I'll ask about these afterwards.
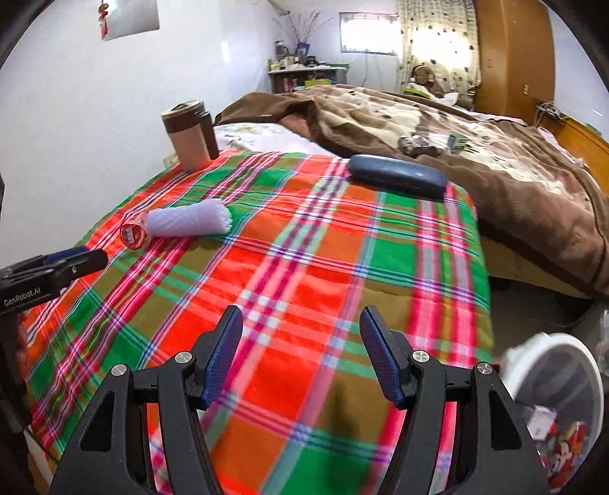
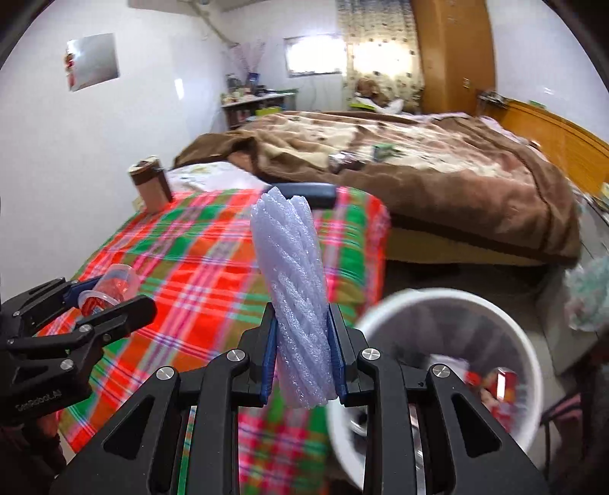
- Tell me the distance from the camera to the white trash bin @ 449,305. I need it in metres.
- Roughly 0.229m
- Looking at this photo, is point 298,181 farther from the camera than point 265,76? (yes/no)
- No
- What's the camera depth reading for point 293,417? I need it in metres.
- Roughly 0.162m
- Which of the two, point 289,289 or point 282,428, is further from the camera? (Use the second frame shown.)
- Point 282,428
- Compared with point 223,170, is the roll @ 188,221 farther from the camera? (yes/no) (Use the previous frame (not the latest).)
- No
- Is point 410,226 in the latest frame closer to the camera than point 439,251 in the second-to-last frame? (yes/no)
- No
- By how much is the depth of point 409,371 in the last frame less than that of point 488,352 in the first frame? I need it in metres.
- 0.060m
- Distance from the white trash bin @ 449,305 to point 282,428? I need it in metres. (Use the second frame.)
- Roughly 0.221m
